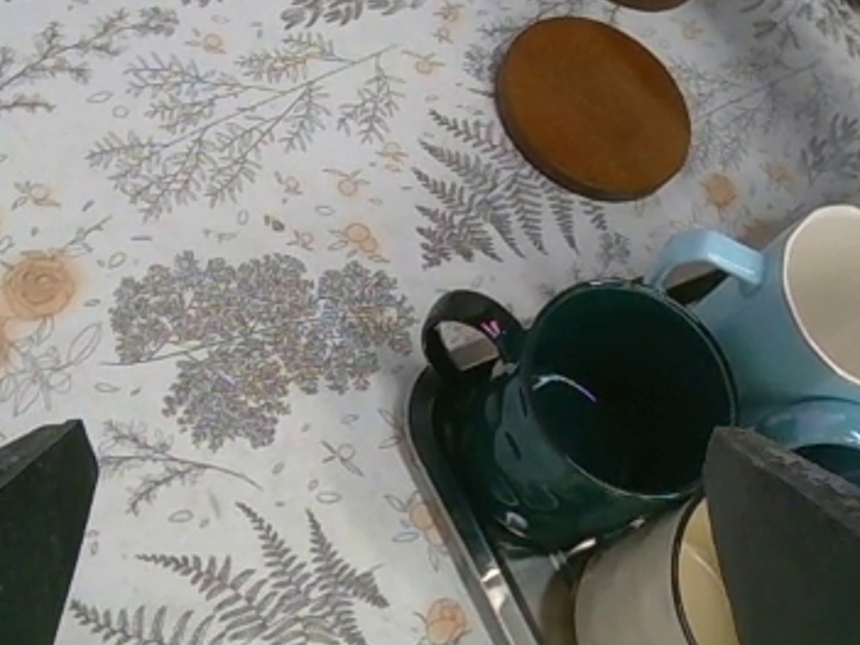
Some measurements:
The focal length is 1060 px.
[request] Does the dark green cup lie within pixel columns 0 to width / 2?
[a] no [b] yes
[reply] [a]
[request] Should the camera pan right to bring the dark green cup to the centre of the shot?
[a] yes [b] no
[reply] [a]
